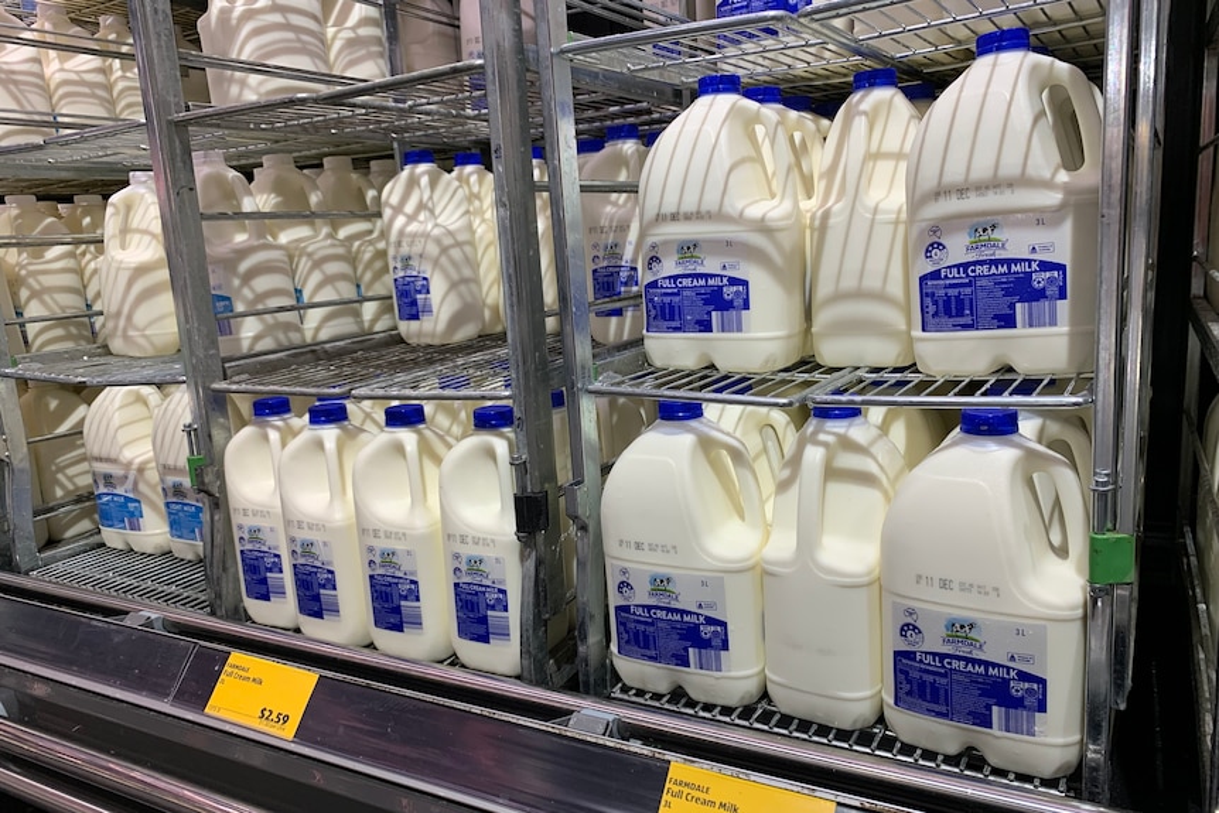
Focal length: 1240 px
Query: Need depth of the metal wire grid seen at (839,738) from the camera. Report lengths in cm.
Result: 96.2
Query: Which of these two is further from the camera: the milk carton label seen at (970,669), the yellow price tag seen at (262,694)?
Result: yellow price tag
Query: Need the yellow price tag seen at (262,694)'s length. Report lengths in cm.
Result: 8.2
